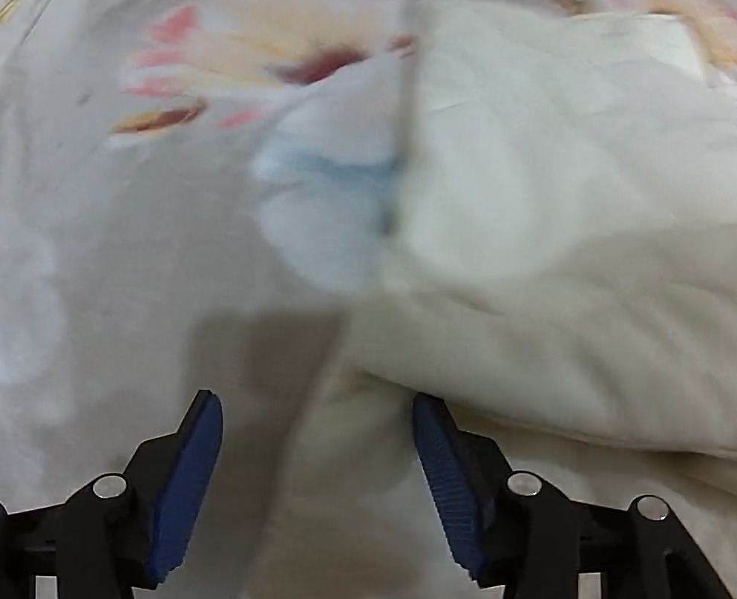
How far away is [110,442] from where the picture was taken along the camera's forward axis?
134 mm

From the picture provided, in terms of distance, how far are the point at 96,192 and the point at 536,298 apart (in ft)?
0.635

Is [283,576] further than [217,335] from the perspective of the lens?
No

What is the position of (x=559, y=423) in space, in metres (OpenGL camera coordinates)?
(0.055, -0.035, -0.119)

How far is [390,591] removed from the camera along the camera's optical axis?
0.367ft

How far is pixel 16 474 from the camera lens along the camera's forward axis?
122 mm

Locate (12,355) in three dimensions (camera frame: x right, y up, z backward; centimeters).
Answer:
(-14.4, -2.5, -14.4)

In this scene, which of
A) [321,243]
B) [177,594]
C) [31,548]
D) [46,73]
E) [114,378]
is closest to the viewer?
[31,548]

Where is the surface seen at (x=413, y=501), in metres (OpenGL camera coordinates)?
(0.014, -0.058, -0.123)

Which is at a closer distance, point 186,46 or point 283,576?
point 283,576

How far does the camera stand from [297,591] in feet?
0.373

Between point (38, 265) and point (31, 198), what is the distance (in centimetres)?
4.8

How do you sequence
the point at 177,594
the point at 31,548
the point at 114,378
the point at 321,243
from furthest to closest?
the point at 321,243 > the point at 114,378 > the point at 177,594 > the point at 31,548

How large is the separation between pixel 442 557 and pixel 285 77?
230 millimetres

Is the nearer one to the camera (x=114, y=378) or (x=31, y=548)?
(x=31, y=548)

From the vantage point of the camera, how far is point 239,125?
0.204m

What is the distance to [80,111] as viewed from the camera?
0.214 metres

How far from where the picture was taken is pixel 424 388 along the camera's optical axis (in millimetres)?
124

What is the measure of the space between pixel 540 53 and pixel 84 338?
0.742 ft

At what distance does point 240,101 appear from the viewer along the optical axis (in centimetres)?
21.3

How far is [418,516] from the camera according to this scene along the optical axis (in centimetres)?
12.1

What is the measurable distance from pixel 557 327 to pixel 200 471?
0.100m

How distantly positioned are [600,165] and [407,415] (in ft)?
0.361
